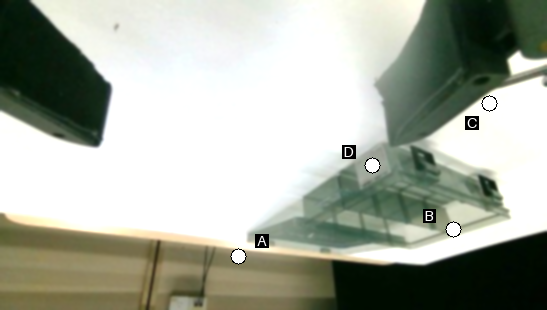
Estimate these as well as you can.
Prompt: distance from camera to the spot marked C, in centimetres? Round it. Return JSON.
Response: {"value_cm": 21}

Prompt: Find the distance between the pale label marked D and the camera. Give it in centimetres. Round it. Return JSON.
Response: {"value_cm": 25}

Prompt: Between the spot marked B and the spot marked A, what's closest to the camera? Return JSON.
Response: {"value": "spot marked B"}

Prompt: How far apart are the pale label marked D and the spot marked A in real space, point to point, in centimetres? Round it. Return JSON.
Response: {"value_cm": 152}

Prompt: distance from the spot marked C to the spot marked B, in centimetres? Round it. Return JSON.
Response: {"value_cm": 20}

